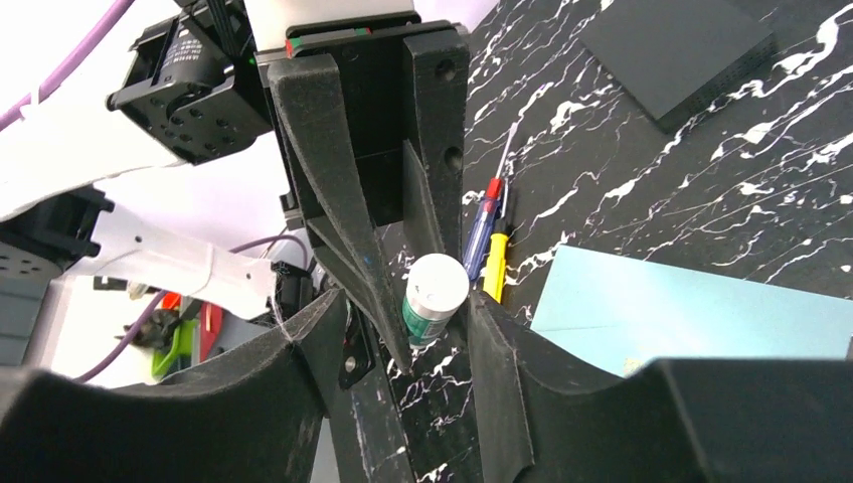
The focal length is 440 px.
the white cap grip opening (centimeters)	2.0
